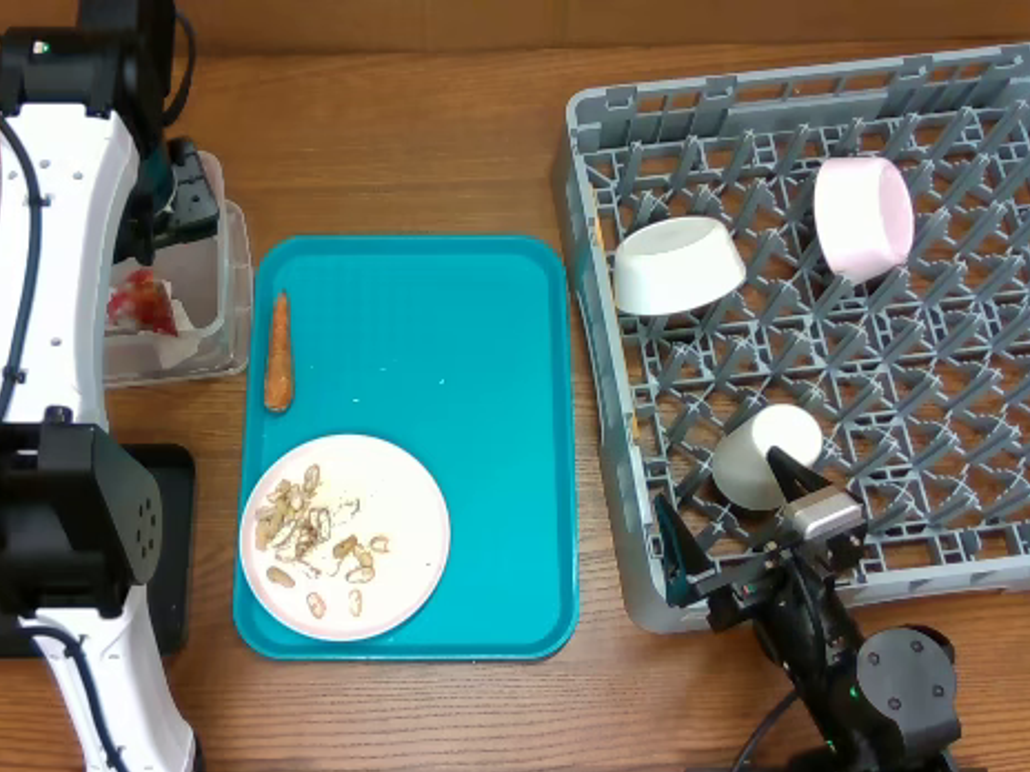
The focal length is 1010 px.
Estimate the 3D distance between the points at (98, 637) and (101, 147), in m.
0.267
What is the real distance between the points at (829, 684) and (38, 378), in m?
0.497
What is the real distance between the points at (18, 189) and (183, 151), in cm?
22.7
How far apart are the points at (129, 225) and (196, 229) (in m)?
0.055
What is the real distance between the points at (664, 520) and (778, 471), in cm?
10.0
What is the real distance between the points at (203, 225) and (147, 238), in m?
0.045
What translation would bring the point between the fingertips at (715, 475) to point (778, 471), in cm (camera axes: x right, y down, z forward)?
4.8, -0.3, 0.6
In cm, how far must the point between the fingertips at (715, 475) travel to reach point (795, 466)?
5.6
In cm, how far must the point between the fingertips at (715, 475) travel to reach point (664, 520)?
5.7
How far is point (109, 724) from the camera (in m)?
0.611
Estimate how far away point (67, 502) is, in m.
0.484
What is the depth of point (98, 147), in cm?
53.1
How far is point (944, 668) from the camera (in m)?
0.583
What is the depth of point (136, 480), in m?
0.531
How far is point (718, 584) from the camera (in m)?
0.683
